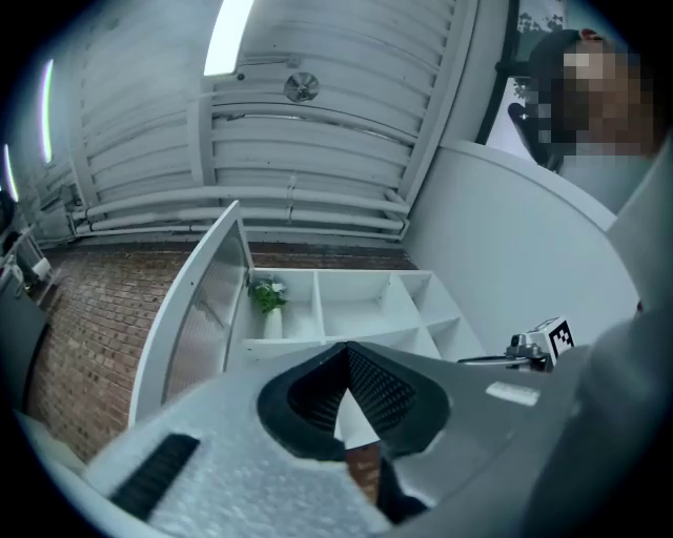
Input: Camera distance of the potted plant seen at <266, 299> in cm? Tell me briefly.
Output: Somewhere near 63.2 centimeters.
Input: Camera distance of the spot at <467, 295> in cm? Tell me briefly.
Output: Somewhere near 94.1 centimeters.
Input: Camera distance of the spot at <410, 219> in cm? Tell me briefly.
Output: Somewhere near 153.6 centimeters.
